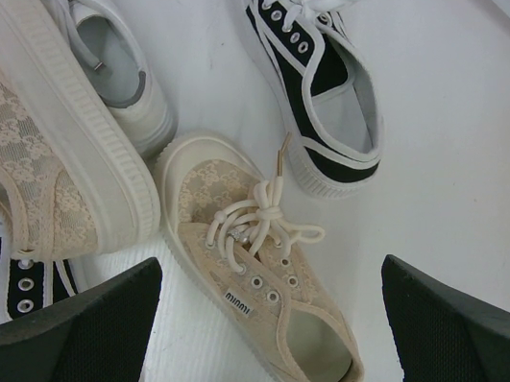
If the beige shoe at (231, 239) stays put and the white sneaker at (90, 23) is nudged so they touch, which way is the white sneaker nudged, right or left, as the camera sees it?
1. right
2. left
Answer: 1
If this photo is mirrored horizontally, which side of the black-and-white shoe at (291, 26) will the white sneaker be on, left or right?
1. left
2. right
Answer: 2
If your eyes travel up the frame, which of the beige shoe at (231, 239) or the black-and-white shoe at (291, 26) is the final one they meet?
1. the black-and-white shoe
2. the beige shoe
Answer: 1
